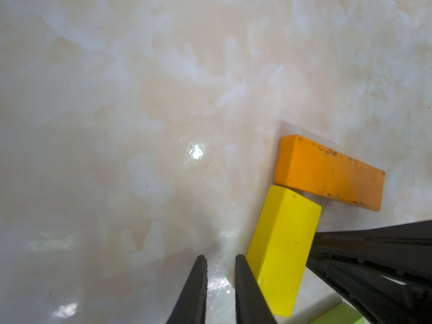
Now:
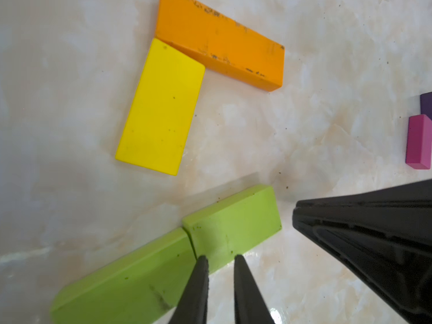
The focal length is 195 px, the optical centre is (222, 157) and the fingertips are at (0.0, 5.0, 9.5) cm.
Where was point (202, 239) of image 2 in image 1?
out of view
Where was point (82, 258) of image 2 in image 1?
out of view
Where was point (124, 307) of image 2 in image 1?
out of view
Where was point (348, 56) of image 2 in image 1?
out of view
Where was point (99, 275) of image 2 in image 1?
out of view
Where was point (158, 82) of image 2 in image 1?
[285, 230]
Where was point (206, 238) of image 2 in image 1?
out of view
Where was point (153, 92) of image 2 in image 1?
[282, 241]
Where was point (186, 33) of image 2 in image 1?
[310, 178]
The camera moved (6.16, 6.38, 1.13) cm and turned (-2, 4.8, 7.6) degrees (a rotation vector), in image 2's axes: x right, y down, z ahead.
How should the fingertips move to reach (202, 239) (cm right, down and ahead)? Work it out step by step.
Same point in image 1: out of view, so can't triangulate
Estimated depth: about 10.5 cm
Right of the camera: about -1.0 cm
Down from the camera: about 4.1 cm
From the fingertips = (right, down, depth) - fingertips = (-1.0, 4.1, 10.5) - (0.0, 5.0, 9.5) = (-1.0, -0.9, 1.0) cm
If I closed now, would that point be between the fingertips? maybe
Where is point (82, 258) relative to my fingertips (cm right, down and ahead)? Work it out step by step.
Same point in image 1: out of view, so can't triangulate
Estimated depth: about 9.3 cm
Right of the camera: about -6.7 cm
Down from the camera: about 4.5 cm
From the fingertips = (right, down, depth) - fingertips = (-6.7, 4.5, 9.3) - (0.0, 5.0, 9.5) = (-6.7, -0.5, -0.2) cm
If I closed now, would that point be between the fingertips? no
